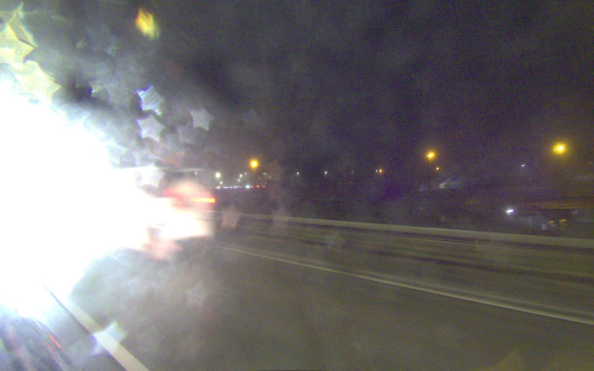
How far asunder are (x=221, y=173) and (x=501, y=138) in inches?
423

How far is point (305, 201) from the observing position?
12.6 metres

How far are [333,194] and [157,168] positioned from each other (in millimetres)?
7815

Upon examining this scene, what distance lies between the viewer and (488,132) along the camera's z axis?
470 inches

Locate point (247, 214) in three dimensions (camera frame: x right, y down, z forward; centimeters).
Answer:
(-129, 84, 883)

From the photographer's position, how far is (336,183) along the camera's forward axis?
12.6 meters

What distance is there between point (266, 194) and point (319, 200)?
4898 millimetres

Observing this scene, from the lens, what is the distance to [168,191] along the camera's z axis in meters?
5.56

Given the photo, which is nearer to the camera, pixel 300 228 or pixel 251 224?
pixel 300 228

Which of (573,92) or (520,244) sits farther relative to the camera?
(573,92)

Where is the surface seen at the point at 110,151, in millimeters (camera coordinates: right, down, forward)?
(-3703, -651, 6291)

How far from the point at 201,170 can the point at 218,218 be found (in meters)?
1.01

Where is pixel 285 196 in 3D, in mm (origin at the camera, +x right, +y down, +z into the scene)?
(-349, 607, 15893)

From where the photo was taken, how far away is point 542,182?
30.0ft

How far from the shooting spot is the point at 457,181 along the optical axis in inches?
471

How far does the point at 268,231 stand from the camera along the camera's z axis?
9.39 meters

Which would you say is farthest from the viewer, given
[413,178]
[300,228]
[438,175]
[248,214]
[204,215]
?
[438,175]

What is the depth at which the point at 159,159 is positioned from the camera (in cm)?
553

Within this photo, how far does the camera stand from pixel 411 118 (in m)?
10.7

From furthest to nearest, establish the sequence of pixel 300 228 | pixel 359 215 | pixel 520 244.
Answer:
pixel 359 215, pixel 300 228, pixel 520 244

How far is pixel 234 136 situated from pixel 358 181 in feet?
32.5

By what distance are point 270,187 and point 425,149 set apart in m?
8.31

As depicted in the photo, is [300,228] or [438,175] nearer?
[300,228]
